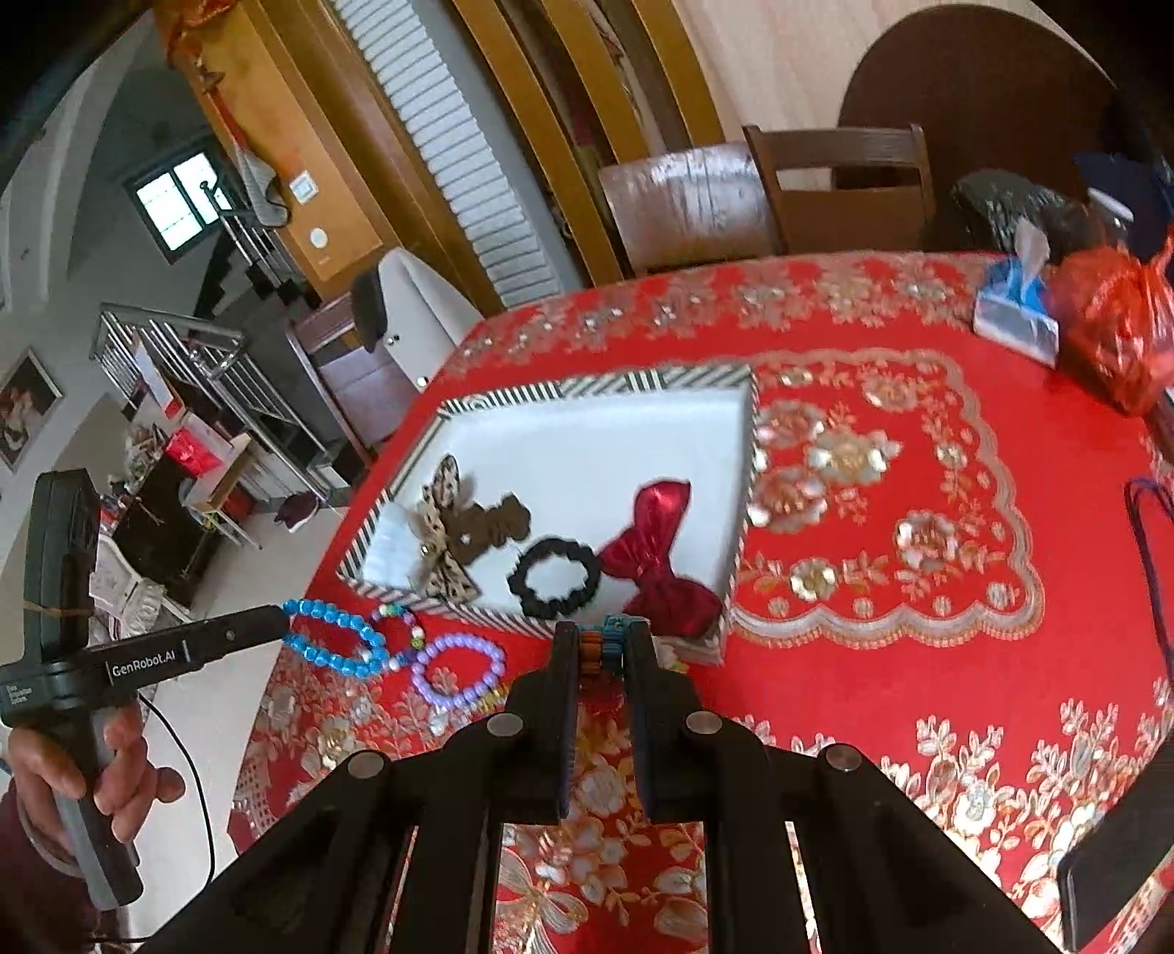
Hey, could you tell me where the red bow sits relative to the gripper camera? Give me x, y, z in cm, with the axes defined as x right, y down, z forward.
(4.7, 4.7, 23.9)
